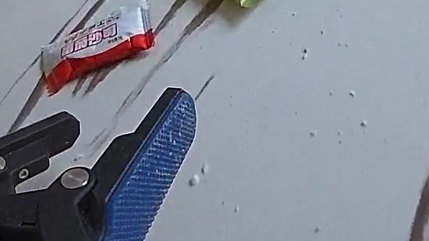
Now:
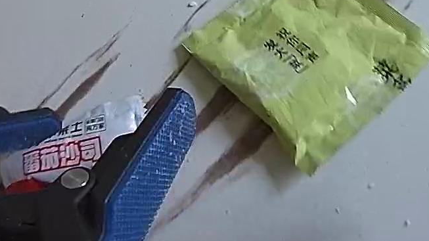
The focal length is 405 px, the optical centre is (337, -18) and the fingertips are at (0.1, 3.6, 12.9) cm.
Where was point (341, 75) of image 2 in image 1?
out of view
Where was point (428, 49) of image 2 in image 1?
out of view
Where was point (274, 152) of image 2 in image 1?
[228, 5]
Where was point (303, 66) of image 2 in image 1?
out of view
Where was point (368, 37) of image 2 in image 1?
out of view
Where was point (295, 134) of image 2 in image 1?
out of view
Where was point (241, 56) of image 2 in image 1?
out of view
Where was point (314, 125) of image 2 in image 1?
out of view
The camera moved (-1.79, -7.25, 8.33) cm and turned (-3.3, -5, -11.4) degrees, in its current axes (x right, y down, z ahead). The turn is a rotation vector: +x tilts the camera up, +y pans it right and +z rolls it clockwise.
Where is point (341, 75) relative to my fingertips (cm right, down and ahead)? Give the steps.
Match in image 1: out of view, so can't triangulate
Depth: about 15.3 cm
Right of the camera = (x - centre x) * depth / focal length = (341 - 337) * 15.3 / 405 = 0.2 cm
Down from the camera = (y - centre y) * depth / focal length = (75 - (-18)) * 15.3 / 405 = 3.5 cm
From the fingertips = (right, down, depth) - fingertips = (0.2, 3.5, 15.3) - (0.1, 3.6, 12.9) = (0.1, -0.1, 2.4) cm
If I closed now, would that point be between the fingertips? no
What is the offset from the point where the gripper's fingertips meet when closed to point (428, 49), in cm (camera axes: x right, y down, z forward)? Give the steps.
Match in image 1: out of view, so can't triangulate
Depth: about 16.7 cm
Right of the camera = (x - centre x) * depth / focal length = (428 - 337) * 16.7 / 405 = 3.8 cm
Down from the camera = (y - centre y) * depth / focal length = (49 - (-18)) * 16.7 / 405 = 2.8 cm
From the fingertips = (right, down, depth) - fingertips = (3.8, 2.8, 16.7) - (0.1, 3.6, 12.9) = (3.7, -0.8, 3.8) cm
If I closed now, would that point be between the fingertips? no
